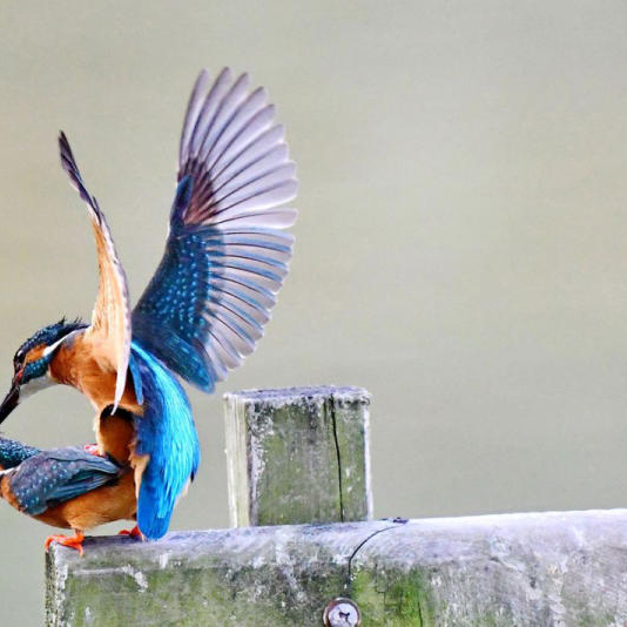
Relative to the camera, the upper kingfisher at [179, 297] sits at a depth of 498 millimetres.
